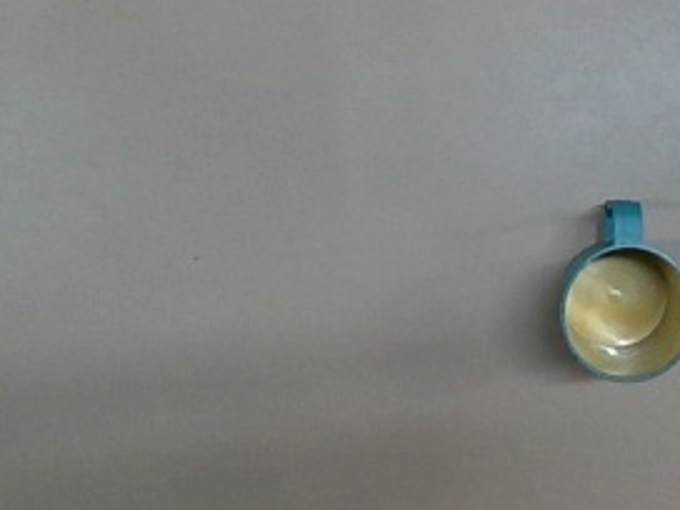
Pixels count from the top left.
Prompt: i need the depth for pixel (x=518, y=483)
Response: 26.6 inches.

Prompt: what is distance of the cup seen at (x=628, y=306) to the camera
Response: 25.0 inches.

Prompt: So how far away from us is pixel (x=658, y=121) in this picture?
Response: 25.0 inches.

Prompt: What's the distance from my viewpoint to pixel (x=578, y=208)?
Response: 25.6 inches.

Prompt: Is pixel (x=271, y=133) more distant from the camera than 60 inches?
Response: No.

Prompt: distance camera pixel (x=363, y=178)
Response: 26.8 inches.

Prompt: Is pixel (x=23, y=18) less than 70 inches away from where the picture was taken?
Response: Yes.

